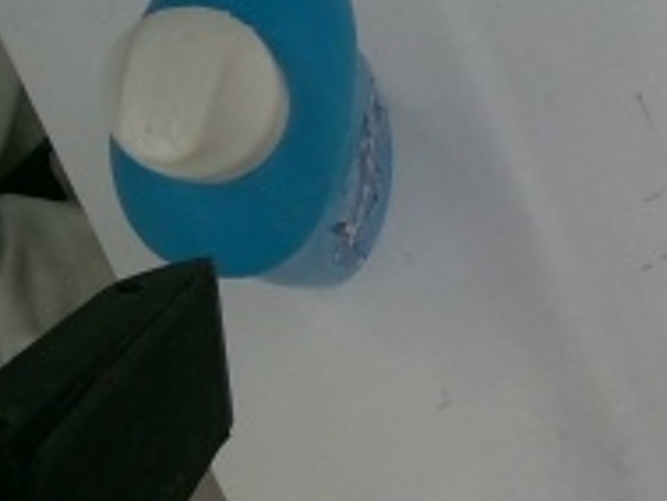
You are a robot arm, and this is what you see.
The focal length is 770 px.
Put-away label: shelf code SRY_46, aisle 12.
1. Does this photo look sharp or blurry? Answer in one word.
Blurry
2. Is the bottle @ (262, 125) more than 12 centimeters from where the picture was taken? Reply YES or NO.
YES
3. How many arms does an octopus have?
Eight arms
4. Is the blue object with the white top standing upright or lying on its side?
Standing upright
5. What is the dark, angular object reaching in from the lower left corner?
It is a finger of the gripper.
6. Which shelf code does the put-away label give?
The label gives shelf code SRY_46.
